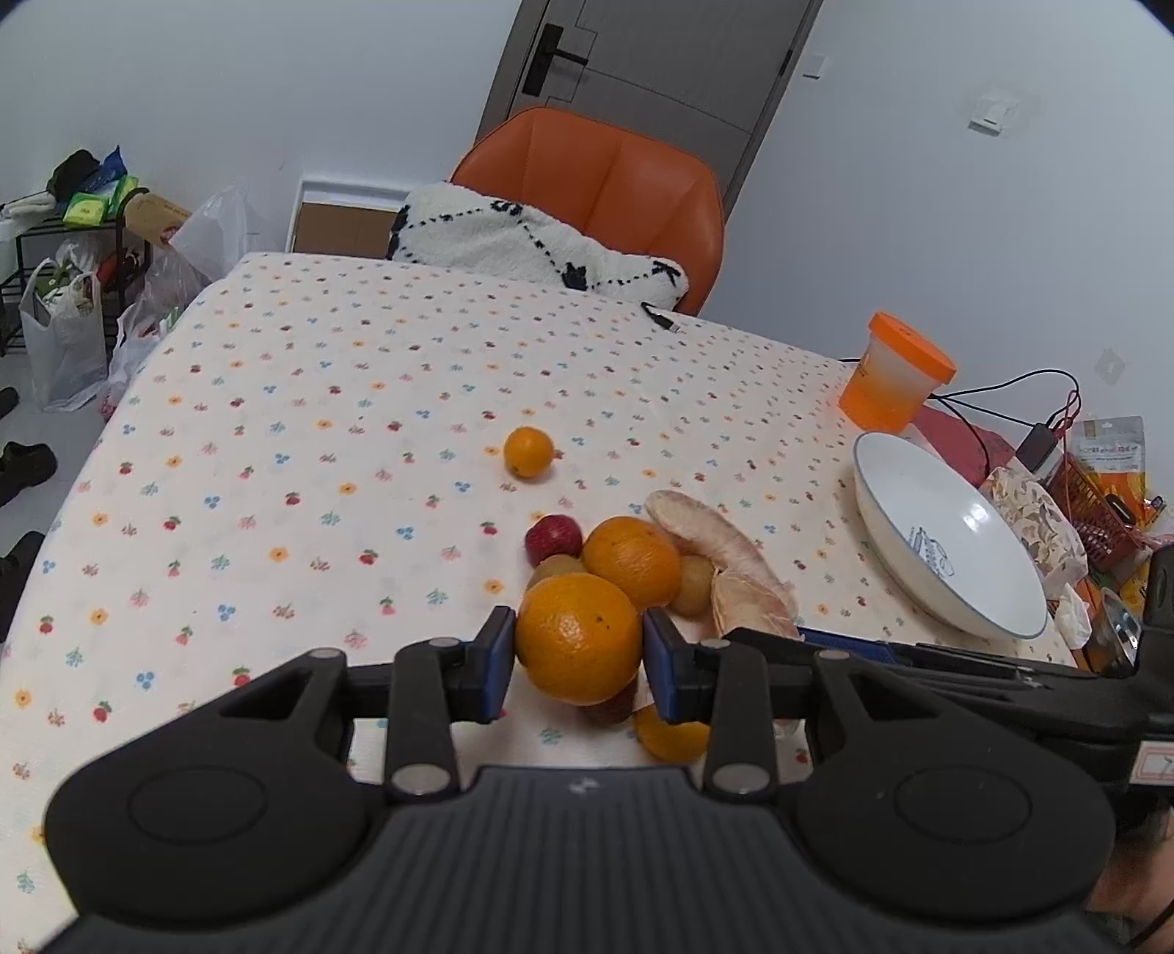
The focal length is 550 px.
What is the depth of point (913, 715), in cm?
7.4
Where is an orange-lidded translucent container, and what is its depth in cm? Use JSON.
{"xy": [902, 365], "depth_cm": 45.0}
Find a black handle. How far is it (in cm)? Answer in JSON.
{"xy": [548, 44], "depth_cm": 117.7}
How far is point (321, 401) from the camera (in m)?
0.27
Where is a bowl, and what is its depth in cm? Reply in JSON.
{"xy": [935, 531], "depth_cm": 38.3}
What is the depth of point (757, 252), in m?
1.57
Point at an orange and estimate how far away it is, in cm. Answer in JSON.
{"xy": [577, 634], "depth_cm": 13.8}
